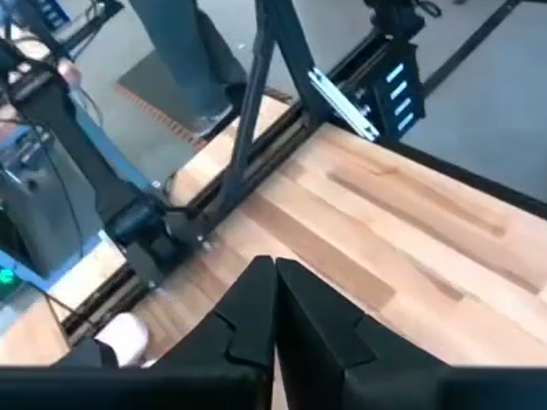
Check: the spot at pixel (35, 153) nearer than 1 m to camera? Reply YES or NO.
NO
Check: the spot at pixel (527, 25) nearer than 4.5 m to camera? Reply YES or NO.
YES
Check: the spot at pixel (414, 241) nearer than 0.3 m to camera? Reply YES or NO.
NO
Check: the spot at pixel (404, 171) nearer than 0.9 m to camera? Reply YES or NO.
YES
